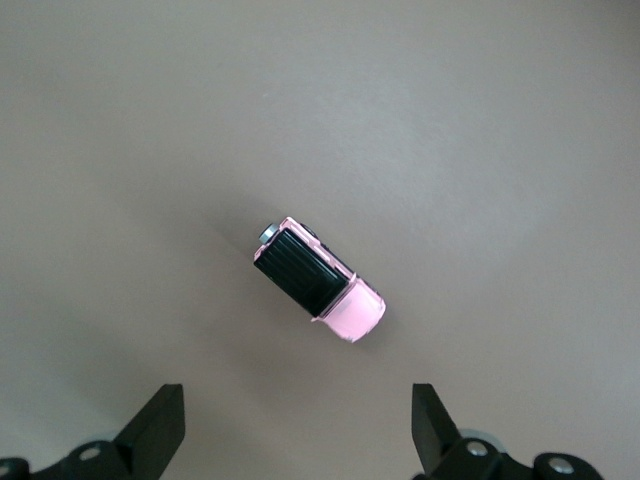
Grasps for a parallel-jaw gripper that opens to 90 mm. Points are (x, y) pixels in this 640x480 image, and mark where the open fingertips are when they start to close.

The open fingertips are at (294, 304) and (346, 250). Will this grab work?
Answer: Yes

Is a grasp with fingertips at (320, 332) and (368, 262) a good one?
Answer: Yes

